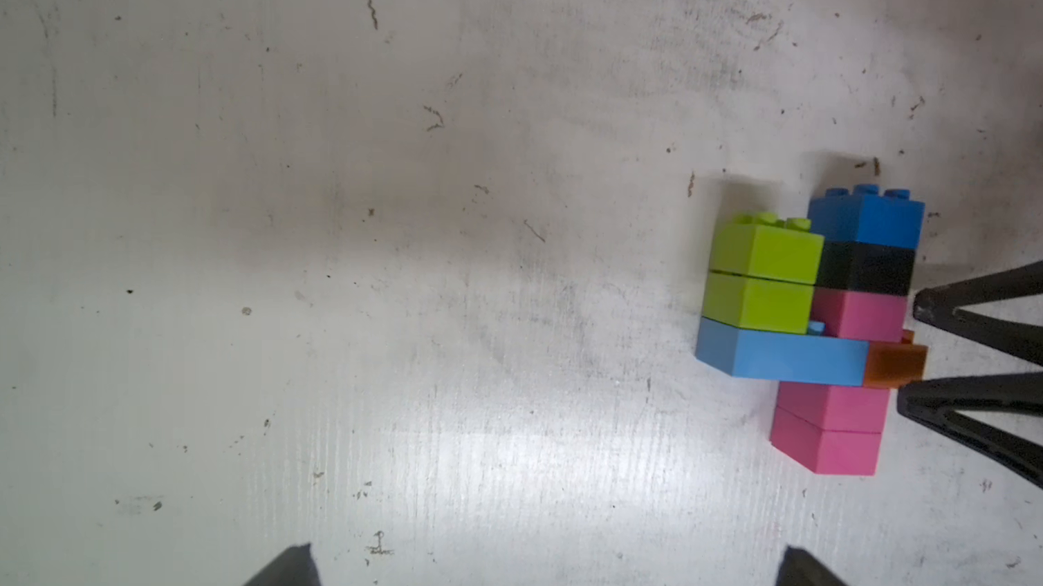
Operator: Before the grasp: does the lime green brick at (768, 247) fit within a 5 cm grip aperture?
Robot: yes
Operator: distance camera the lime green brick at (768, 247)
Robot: Roughly 19.0 cm from the viewpoint.
